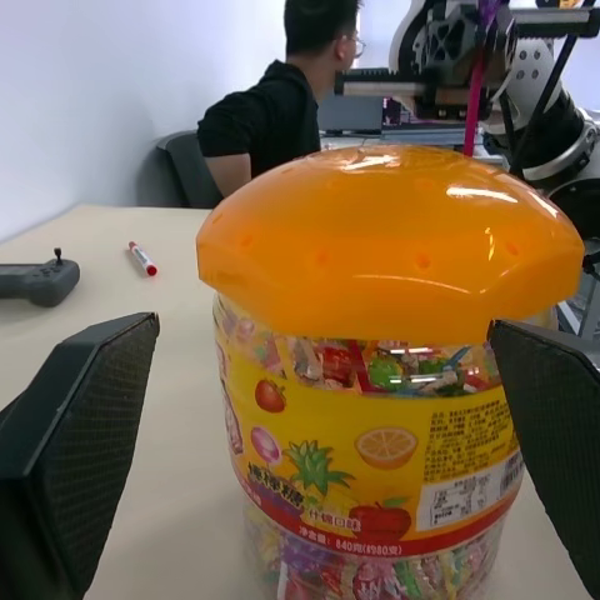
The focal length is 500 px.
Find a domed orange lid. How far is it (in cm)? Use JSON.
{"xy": [380, 243], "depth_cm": 12.6}
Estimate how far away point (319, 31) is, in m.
1.027
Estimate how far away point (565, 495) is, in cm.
7.5
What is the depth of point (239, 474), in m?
0.195
